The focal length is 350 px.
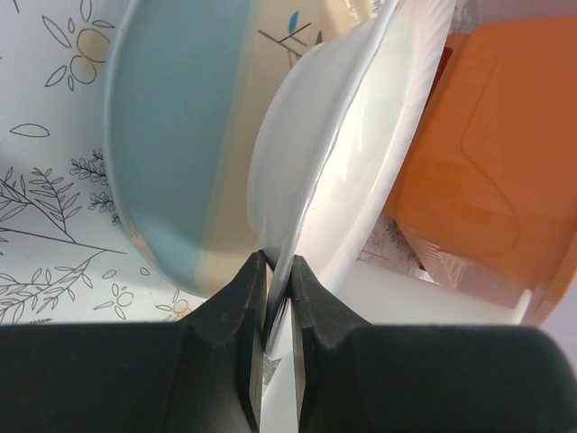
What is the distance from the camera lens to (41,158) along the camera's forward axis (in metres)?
0.129

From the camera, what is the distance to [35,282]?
0.460ft

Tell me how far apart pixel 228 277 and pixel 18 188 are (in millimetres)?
116

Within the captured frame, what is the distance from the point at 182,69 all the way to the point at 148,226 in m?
0.072

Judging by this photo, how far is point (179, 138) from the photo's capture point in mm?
161

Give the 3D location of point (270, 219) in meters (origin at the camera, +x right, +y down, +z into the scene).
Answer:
(-0.004, 0.000, 0.129)

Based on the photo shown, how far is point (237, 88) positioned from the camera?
176mm

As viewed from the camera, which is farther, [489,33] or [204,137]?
[489,33]

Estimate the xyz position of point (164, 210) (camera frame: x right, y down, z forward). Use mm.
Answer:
(-55, -4, 167)

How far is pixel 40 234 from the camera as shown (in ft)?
0.446

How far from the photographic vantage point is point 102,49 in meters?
0.132

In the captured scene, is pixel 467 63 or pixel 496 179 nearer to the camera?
pixel 496 179

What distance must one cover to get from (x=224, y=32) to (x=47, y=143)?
0.295ft

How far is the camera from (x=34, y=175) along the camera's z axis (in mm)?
129

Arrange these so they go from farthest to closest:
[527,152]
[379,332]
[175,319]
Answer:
1. [527,152]
2. [175,319]
3. [379,332]

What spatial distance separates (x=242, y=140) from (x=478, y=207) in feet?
0.689

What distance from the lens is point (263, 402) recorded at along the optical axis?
29.5 cm
